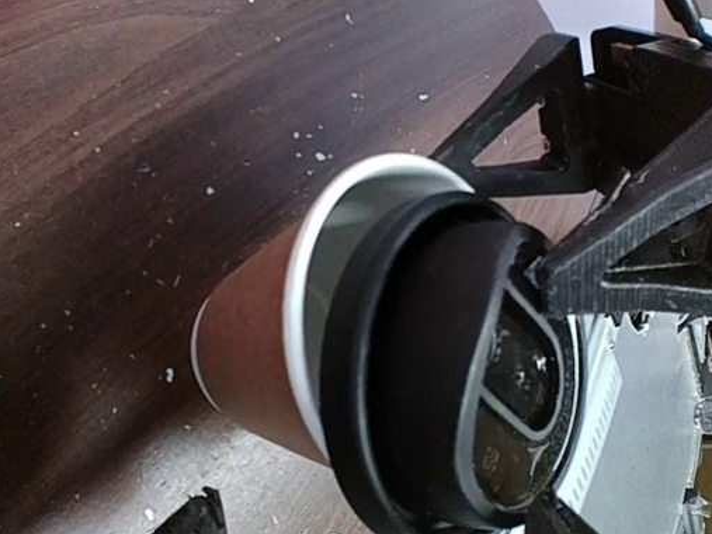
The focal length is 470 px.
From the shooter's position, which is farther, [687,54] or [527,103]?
[527,103]

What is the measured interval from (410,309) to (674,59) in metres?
0.119

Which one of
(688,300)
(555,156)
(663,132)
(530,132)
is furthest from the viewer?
(530,132)

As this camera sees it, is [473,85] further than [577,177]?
Yes

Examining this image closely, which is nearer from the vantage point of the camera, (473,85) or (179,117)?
(179,117)

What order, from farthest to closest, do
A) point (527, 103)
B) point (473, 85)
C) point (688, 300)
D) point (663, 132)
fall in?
1. point (473, 85)
2. point (527, 103)
3. point (663, 132)
4. point (688, 300)

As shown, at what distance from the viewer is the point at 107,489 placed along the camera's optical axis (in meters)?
0.130

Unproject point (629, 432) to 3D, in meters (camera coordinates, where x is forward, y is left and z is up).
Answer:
(0.418, -0.287, -0.172)

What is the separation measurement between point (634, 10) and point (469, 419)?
60.3cm

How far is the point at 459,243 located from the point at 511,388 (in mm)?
33

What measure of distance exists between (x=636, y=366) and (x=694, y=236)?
0.426 metres

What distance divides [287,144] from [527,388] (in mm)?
154

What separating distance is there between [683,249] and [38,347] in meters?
0.198

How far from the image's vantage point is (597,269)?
9.7 cm

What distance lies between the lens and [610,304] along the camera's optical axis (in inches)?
4.07

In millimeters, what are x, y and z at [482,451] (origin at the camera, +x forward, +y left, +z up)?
(87, -25, -37)

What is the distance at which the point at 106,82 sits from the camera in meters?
0.157

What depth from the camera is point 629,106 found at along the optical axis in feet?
0.482

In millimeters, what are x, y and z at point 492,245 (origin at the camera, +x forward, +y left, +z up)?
(90, -27, 4)

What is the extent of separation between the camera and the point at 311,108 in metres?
0.222

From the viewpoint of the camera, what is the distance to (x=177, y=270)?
0.540 ft

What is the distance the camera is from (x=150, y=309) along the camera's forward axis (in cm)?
15.5

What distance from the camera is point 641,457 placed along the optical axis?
0.438 metres
